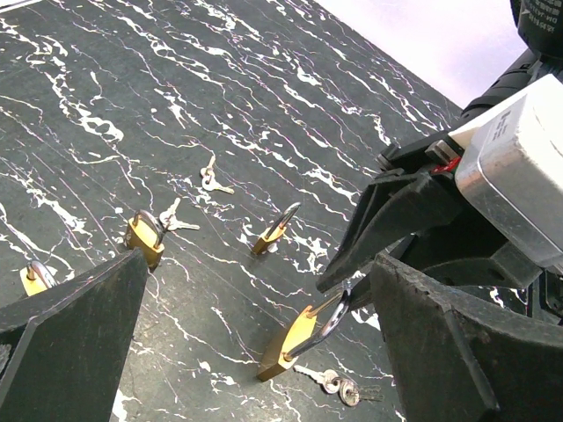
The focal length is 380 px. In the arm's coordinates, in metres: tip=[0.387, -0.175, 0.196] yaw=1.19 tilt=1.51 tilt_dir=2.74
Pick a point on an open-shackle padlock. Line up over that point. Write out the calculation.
Open-shackle padlock: pixel (295, 340)
Going straight down, the gripper lands at: (168, 368)
Offset right in the picture ≈ 0.084 m
Offset up in the picture ≈ 0.018 m
Picture right, in the arm's axes = (cos(yaw), sin(yaw)) = (cos(1.19), sin(1.19)) = (0.372, 0.928)
Picture up, in the arm's axes = (-sin(yaw), cos(yaw)) = (-0.928, 0.372)
Move = offset right × picture right + offset up × picture up = 0.084 × (0.372, 0.928) + 0.018 × (-0.928, 0.372) = (0.015, 0.085) m
Goal = tip + move = (0.387, -0.175) + (0.015, 0.085) = (0.402, -0.090) m
Length of the move = √(0.015² + 0.085²) = 0.086 m
Lined up already (within 0.02 m)? 0.086 ≥ 0.02, so no
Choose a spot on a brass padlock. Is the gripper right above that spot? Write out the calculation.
Brass padlock: pixel (145, 233)
Going straight down, the gripper lands at: (168, 368)
Offset right in the picture ≈ -0.038 m
Offset up in the picture ≈ 0.092 m
Picture right, in the arm's axes = (cos(yaw), sin(yaw)) = (cos(1.19), sin(1.19)) = (0.372, 0.928)
Picture up, in the arm's axes = (-sin(yaw), cos(yaw)) = (-0.928, 0.372)
Move = offset right × picture right + offset up × picture up = -0.038 × (0.372, 0.928) + 0.092 × (-0.928, 0.372) = (-0.100, -0.001) m
Goal = tip + move = (0.387, -0.175) + (-0.100, -0.001) = (0.287, -0.176) m
Length of the move = √((-0.100)² + (-0.001)²) = 0.100 m
Lined up (within 0.02 m)? 0.100 ≥ 0.02, so no
